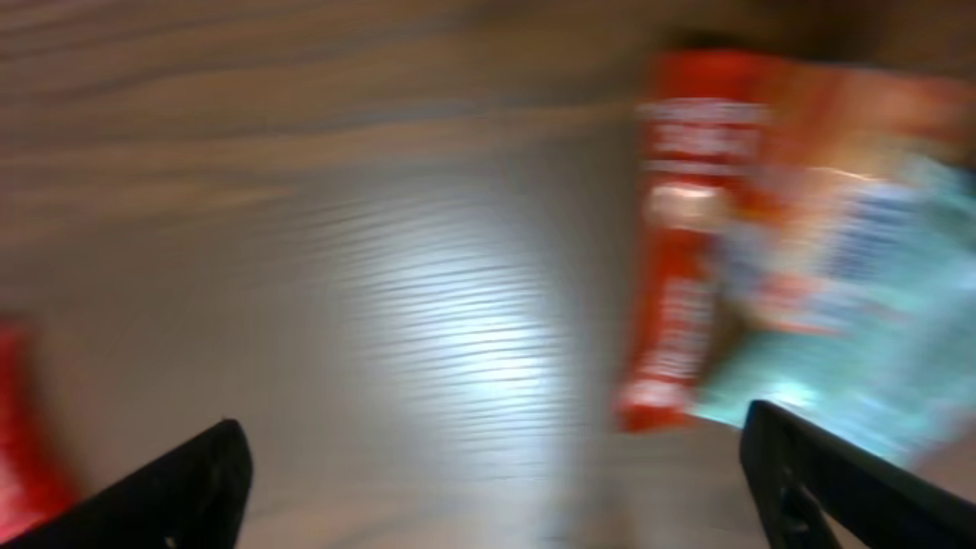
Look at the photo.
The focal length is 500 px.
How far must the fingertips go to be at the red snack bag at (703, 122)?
0.133 m

